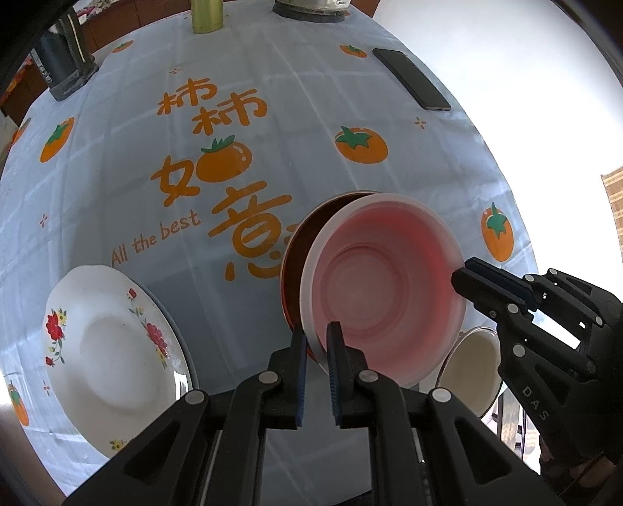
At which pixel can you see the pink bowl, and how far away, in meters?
(384, 299), 0.177 meters

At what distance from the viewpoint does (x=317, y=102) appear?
239mm

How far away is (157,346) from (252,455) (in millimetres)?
141

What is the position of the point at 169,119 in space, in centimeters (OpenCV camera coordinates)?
(-16.9, -17.4, 20.1)

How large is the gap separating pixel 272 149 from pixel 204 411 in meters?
0.228

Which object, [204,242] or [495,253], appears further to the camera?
[495,253]

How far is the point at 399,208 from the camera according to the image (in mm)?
139

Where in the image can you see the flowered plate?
(113, 350)

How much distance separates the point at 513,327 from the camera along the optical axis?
8.8 centimetres

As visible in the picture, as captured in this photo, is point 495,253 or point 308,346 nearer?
point 308,346

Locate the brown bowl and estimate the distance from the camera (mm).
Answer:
(300, 249), 145 mm

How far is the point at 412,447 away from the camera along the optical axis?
45mm

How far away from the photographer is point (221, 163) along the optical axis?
8.08 inches

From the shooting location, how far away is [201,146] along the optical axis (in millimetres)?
204

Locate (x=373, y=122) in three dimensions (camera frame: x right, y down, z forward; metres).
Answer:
(0.074, -0.180, 0.249)

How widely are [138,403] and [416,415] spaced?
22.9 centimetres

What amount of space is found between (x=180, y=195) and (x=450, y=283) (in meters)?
0.238

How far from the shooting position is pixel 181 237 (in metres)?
0.188

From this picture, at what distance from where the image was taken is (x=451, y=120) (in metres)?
0.286

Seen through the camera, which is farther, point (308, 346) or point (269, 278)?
point (269, 278)
